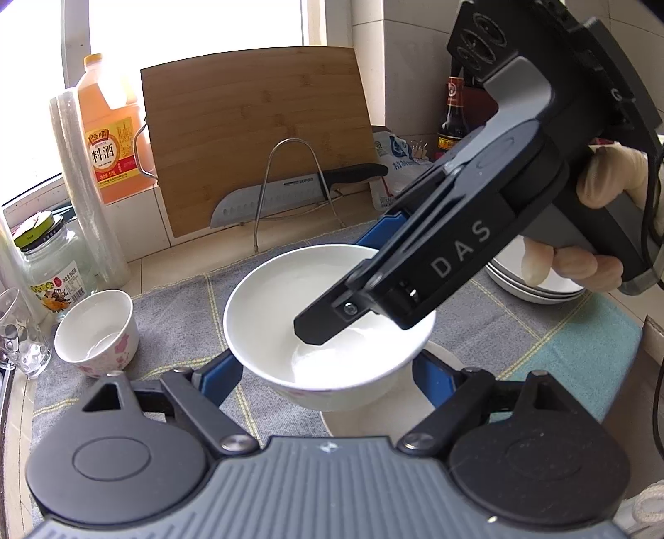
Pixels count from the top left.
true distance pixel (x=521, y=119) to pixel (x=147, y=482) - 15.0 cm
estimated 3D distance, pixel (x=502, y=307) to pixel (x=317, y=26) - 62.7 cm
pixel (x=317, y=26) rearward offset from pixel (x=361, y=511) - 44.5 cm
